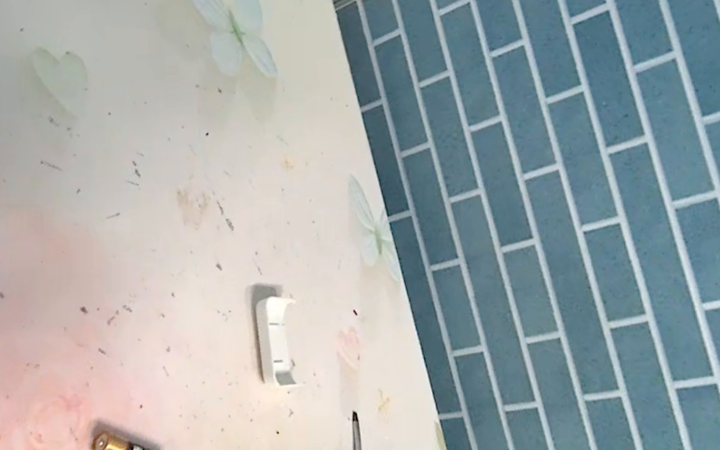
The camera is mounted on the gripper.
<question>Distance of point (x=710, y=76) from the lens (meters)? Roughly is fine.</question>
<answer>about 0.59 meters</answer>
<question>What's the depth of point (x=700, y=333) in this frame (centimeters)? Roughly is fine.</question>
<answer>about 61 centimeters</answer>
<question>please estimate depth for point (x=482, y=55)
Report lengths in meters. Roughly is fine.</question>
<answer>about 0.68 meters</answer>
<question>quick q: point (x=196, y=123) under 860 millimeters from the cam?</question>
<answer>yes</answer>
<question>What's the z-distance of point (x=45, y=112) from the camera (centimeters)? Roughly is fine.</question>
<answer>about 29 centimeters</answer>
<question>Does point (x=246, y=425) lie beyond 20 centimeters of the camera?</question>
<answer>yes</answer>
